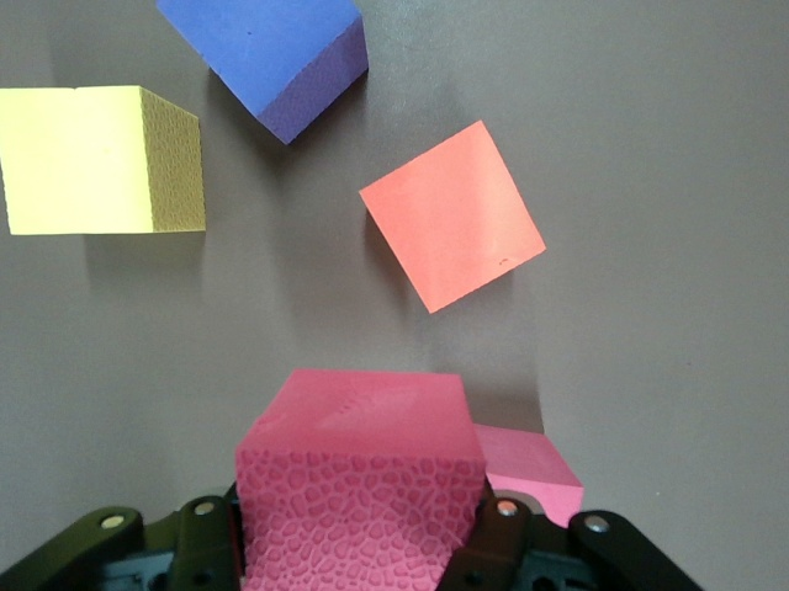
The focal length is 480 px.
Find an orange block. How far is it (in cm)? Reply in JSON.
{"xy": [450, 214], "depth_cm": 20.5}
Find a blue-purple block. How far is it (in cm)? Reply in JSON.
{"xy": [286, 56], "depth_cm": 19.4}
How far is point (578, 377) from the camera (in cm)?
27.8
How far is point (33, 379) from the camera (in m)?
0.276
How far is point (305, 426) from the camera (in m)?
0.122
